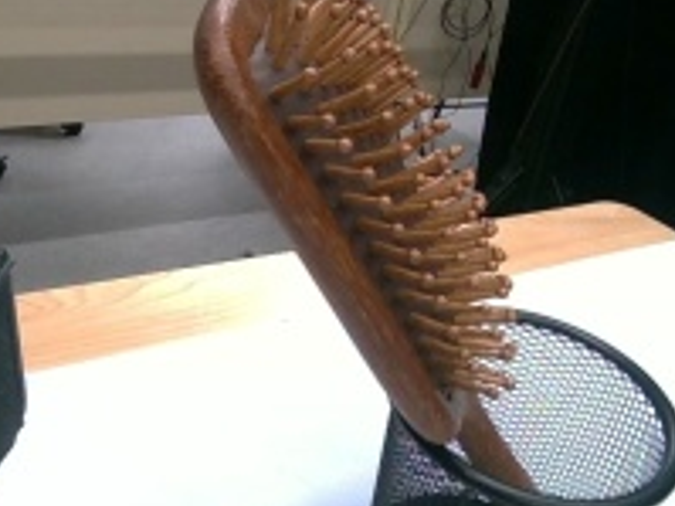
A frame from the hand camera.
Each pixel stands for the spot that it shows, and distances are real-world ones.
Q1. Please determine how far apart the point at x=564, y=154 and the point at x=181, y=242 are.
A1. about 84.7 cm

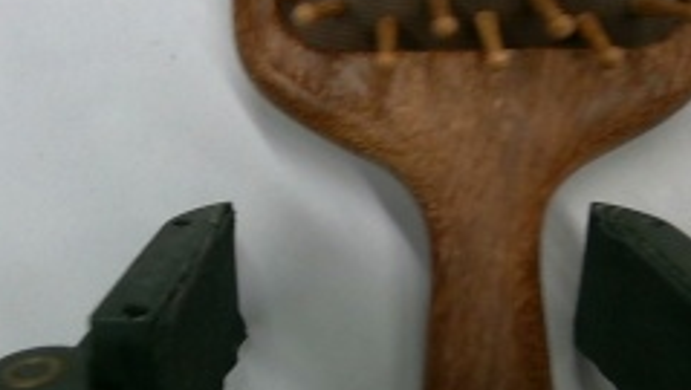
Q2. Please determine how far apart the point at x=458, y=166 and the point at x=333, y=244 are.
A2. about 2.7 cm

